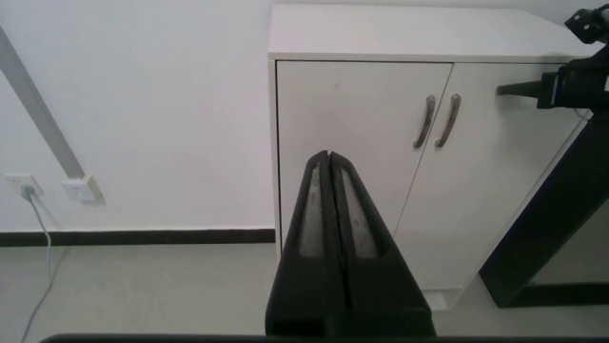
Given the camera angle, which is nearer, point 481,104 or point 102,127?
point 481,104

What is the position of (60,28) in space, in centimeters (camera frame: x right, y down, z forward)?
(-51.2, -30.9, 66.0)

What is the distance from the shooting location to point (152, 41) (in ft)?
2.25

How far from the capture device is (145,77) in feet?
2.41

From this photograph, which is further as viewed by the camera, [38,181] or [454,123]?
[38,181]

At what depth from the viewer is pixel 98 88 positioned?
2.447 feet

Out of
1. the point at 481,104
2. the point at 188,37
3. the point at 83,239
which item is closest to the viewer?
the point at 481,104

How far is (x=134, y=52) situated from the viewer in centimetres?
69.8

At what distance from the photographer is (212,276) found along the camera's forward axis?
1.04 meters

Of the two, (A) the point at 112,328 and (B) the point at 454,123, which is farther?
(A) the point at 112,328

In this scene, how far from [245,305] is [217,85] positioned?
66.5 centimetres

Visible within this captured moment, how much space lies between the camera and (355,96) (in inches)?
18.61

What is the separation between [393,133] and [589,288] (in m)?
1.06

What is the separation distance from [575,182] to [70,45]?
116.0 centimetres

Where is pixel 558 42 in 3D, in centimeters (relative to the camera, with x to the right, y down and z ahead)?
(40.6, -21.0, 49.6)

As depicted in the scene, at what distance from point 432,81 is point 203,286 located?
909 millimetres

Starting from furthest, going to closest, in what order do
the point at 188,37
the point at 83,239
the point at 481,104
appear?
the point at 83,239 > the point at 188,37 > the point at 481,104

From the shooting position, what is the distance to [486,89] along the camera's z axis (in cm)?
48.0

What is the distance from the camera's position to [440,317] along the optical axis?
3.207 feet

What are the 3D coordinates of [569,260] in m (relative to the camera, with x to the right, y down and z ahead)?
(0.764, 0.246, 0.890)

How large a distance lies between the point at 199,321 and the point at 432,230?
2.374 feet

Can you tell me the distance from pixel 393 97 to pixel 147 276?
3.197 feet

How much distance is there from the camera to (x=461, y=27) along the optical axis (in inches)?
21.51
